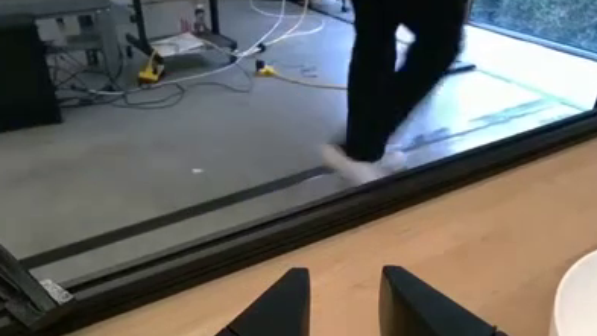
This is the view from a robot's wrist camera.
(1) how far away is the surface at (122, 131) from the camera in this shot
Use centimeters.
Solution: roughly 231.0 centimeters
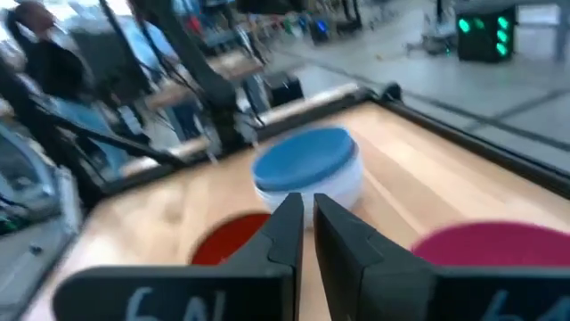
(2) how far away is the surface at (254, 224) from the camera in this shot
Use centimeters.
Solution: roughly 35.7 centimeters
